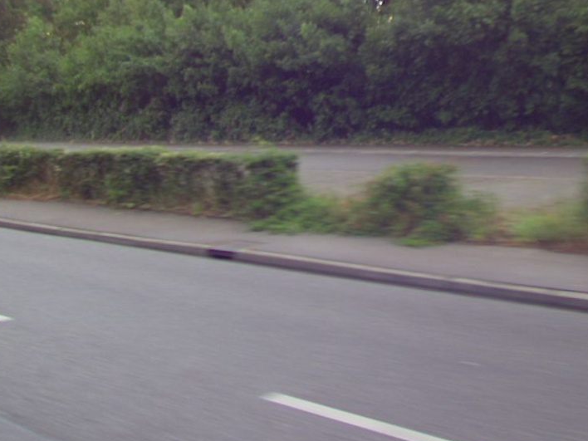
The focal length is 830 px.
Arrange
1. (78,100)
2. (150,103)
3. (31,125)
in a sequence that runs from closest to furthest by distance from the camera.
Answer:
(150,103) < (78,100) < (31,125)

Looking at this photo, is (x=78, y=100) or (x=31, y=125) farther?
(x=31, y=125)

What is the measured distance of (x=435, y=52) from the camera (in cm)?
2957

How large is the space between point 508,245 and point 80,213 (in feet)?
25.4

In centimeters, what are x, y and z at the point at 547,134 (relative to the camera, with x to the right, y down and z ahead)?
(862, -284, 2761)

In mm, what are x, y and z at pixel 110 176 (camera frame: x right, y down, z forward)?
(-3032, -726, 13957)

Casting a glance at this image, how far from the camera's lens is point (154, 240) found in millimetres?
10846

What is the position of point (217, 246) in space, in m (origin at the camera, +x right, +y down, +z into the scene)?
(-0.90, 0.29, 10.04)

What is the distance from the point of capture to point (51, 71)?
49549 millimetres

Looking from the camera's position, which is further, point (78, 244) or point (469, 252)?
point (78, 244)

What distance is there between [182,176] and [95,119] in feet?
116

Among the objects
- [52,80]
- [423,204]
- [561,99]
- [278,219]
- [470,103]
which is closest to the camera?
[423,204]

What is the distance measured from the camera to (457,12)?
2685 centimetres

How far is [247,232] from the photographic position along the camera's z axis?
35.0 feet

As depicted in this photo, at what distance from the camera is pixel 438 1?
2831cm

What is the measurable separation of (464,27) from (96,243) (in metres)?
17.8

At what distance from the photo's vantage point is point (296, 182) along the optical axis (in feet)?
36.8

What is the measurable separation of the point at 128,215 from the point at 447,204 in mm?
5623

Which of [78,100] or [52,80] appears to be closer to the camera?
[78,100]

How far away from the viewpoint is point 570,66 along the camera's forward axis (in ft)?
84.0

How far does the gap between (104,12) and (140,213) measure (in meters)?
50.4

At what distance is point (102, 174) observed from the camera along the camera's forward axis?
47.0 feet

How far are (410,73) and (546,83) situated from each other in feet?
17.9
